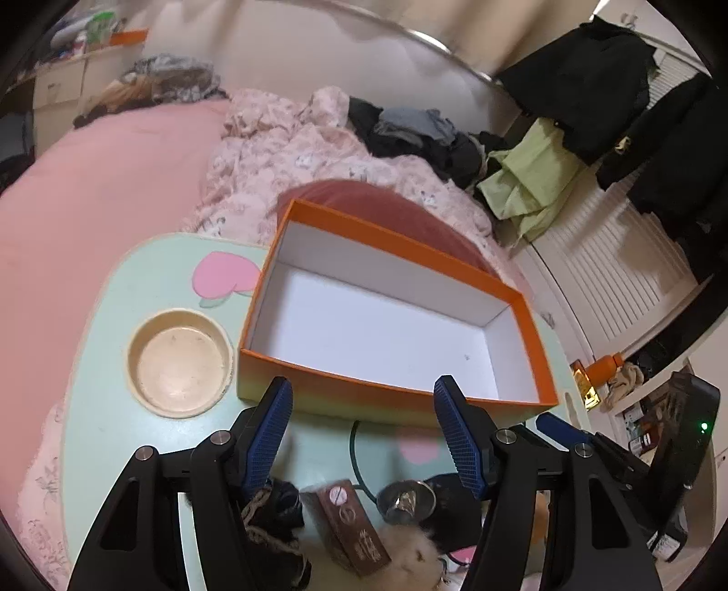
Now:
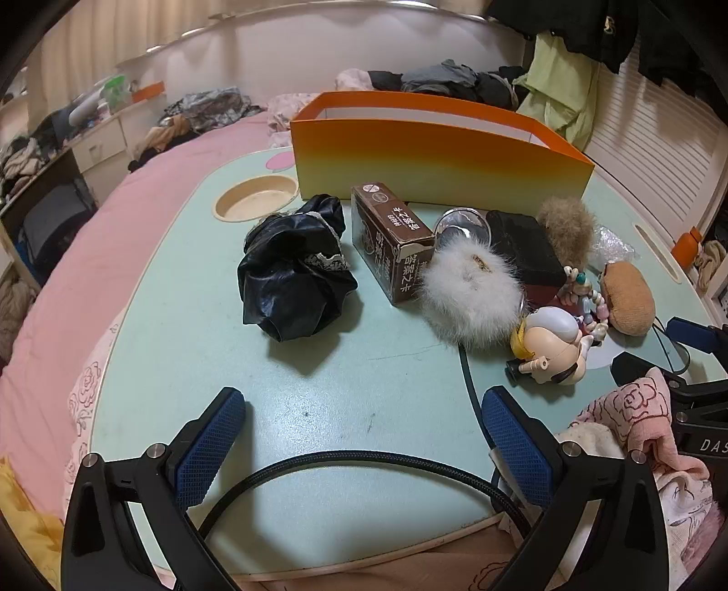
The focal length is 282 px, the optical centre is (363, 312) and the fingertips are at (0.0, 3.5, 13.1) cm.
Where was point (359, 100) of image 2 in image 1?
[333, 224]
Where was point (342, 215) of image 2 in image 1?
[301, 514]
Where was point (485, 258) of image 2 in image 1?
[422, 552]
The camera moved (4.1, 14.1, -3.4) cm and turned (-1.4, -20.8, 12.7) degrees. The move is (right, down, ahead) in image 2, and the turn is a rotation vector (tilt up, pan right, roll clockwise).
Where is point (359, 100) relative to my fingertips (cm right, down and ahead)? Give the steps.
Same point in image 1: (333, 224)
Lens distortion: too large to triangulate
Depth ~ 21.9 cm
Right of the camera ~ -0.3 cm
Down from the camera ~ -20.8 cm
From the fingertips = (right, down, depth) - fingertips = (-0.3, -20.8, 21.9) - (0.0, 3.5, 13.1) = (-0.3, -24.3, 8.8) cm
Would closing now pinch that exact spot? no
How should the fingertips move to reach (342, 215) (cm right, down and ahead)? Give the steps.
Same point in image 1: (301, 514)
Lens distortion: too large to triangulate
Depth ~ 14.2 cm
Right of the camera ~ -1.1 cm
Down from the camera ~ -5.1 cm
From the fingertips = (right, down, depth) - fingertips = (-1.1, -5.1, 14.2) - (0.0, 3.5, 13.1) = (-1.1, -8.6, 1.1) cm
Would closing now pinch that exact spot? no
